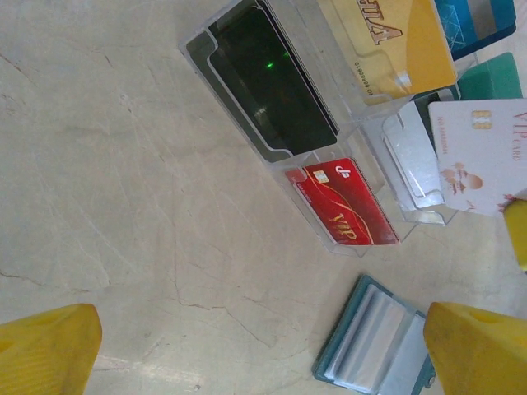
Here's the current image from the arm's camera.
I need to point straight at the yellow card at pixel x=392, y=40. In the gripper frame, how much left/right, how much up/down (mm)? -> right 71 and up 73
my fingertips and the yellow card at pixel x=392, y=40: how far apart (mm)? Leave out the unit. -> 159
